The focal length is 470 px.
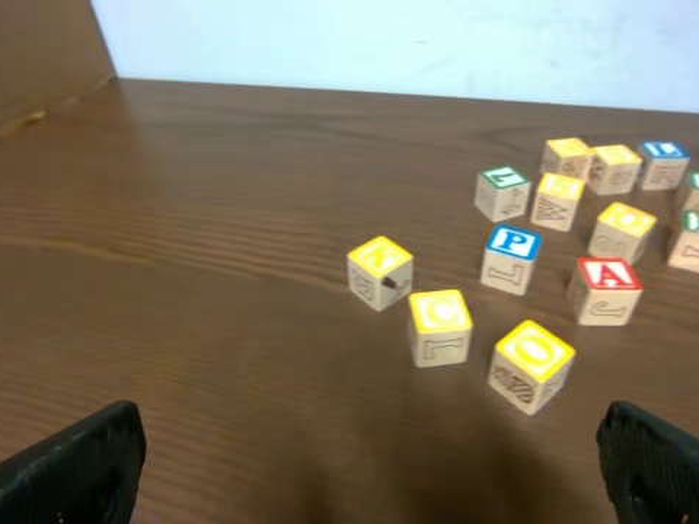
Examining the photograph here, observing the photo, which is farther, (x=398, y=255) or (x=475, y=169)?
(x=475, y=169)

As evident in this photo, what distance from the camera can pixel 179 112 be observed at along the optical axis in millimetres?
566

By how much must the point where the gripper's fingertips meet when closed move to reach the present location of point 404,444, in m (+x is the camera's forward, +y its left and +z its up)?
(0.137, -0.024, -0.056)

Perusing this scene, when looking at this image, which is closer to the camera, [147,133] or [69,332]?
[69,332]

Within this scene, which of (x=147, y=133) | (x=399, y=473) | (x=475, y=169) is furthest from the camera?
(x=147, y=133)

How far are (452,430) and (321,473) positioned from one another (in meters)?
0.07

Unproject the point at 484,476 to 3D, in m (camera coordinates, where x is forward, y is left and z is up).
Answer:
(0.217, -0.063, -0.100)

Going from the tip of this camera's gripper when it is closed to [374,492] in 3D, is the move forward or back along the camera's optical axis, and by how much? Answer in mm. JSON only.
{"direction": "forward", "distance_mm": 120}

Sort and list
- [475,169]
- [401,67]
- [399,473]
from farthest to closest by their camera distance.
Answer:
[401,67] → [475,169] → [399,473]

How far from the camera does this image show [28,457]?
0.230ft

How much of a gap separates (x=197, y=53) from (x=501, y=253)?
51.7 cm

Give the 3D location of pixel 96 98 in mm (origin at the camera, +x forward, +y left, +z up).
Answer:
(622, 327, 212)

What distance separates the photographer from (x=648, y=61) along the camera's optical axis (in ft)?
1.60

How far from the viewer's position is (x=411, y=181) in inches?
16.50

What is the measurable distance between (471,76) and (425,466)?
463mm

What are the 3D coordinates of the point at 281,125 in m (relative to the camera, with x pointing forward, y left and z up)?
(0.523, 0.074, 0.150)

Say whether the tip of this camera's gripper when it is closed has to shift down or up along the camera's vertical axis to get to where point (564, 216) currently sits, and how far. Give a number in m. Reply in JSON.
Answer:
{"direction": "up", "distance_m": 0.068}

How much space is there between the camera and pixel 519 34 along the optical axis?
0.50 metres

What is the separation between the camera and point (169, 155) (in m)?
0.48

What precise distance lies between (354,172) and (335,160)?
0.03 m

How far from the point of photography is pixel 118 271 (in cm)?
34.6

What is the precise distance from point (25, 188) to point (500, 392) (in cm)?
45.1

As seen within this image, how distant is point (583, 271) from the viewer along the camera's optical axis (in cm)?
27.6

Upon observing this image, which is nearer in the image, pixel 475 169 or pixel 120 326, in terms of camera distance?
pixel 120 326

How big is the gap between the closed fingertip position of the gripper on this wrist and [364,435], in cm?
15.2

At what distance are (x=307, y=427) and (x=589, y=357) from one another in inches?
6.39

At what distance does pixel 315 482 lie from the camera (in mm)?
221
